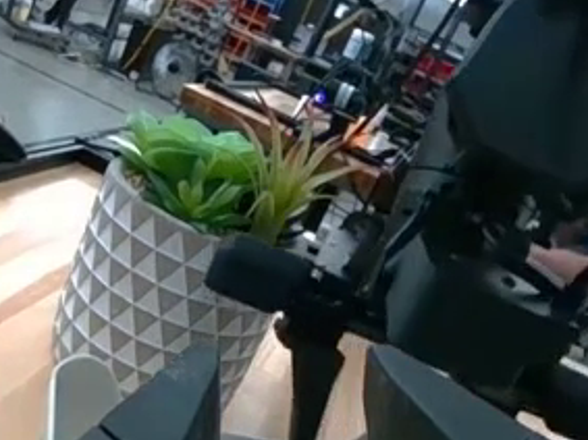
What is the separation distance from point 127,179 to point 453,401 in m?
0.322

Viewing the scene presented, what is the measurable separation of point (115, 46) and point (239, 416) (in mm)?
4540

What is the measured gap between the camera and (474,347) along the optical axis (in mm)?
239

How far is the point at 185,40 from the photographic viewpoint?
177.51 inches

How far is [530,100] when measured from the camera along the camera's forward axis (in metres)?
0.227

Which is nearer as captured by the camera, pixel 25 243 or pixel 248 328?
pixel 248 328

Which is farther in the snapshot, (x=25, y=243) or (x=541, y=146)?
(x=25, y=243)

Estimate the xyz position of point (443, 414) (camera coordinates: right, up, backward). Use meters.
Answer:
(0.018, -0.024, -0.082)

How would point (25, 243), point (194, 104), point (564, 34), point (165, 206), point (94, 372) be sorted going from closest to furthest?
point (564, 34) → point (94, 372) → point (165, 206) → point (25, 243) → point (194, 104)

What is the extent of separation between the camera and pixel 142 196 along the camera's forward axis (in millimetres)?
376

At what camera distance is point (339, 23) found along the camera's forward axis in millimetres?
3378

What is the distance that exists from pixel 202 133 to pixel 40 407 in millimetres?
183

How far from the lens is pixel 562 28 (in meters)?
0.226

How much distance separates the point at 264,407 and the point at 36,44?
4.676 metres

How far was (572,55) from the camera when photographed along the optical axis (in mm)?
226

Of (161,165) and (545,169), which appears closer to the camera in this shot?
(545,169)

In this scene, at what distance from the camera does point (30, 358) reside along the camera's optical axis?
0.389 m

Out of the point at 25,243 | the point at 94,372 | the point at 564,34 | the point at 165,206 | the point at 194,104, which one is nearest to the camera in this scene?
the point at 564,34

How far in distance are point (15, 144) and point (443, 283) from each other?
53.2 cm

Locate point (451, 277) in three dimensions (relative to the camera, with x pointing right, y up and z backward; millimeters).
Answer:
(54, -20, -237)

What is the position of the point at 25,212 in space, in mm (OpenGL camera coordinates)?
(-236, 6, -575)

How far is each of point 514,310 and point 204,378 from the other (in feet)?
0.549

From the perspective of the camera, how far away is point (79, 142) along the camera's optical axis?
792mm
